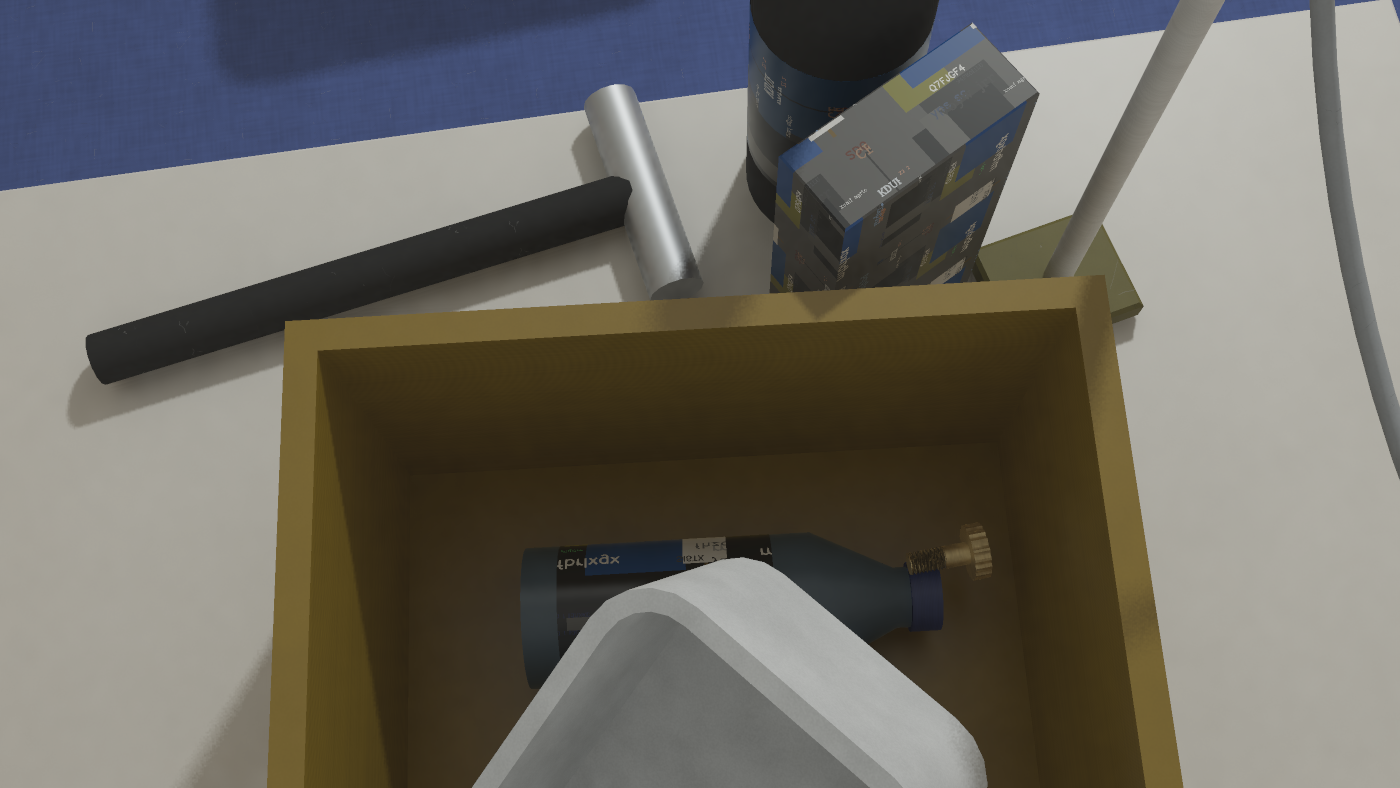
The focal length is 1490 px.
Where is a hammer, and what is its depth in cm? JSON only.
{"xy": [438, 255], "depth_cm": 71.2}
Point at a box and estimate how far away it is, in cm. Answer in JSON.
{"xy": [903, 175], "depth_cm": 53.4}
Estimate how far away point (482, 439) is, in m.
0.653
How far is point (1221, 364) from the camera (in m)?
0.713
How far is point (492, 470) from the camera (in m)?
0.699
